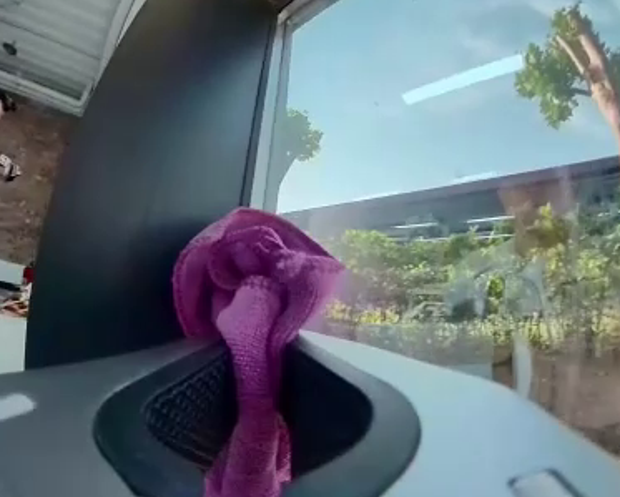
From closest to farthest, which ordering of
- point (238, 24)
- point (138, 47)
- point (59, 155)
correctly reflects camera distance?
point (138, 47)
point (238, 24)
point (59, 155)

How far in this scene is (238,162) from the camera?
0.164m

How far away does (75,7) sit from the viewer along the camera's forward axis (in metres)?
1.009

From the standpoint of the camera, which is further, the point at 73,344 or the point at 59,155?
the point at 59,155

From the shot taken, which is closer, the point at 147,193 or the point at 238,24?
the point at 147,193

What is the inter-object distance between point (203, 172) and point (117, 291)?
0.086m

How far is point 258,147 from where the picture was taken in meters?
0.177

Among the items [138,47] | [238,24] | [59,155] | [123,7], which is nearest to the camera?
[138,47]

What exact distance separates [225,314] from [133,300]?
60 millimetres

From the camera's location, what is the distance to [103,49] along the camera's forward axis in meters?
1.493

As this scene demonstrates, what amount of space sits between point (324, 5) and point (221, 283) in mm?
284

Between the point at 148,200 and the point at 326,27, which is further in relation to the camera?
the point at 326,27

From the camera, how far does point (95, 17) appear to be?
118.9cm

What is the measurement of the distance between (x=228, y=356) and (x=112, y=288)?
0.070m

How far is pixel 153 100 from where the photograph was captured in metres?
0.113

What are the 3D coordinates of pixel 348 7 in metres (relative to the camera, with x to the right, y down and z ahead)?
(0.047, -0.231, 0.182)

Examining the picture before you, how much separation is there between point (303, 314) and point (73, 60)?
357.4cm

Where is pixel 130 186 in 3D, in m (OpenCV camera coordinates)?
(-0.092, -0.030, 0.107)

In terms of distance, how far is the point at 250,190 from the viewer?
0.560 ft

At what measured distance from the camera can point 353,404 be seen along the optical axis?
0.072m

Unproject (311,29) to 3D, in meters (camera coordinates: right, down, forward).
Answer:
(0.010, -0.227, 0.206)

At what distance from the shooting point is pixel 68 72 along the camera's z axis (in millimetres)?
1669

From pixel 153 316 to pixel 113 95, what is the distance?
0.406 feet
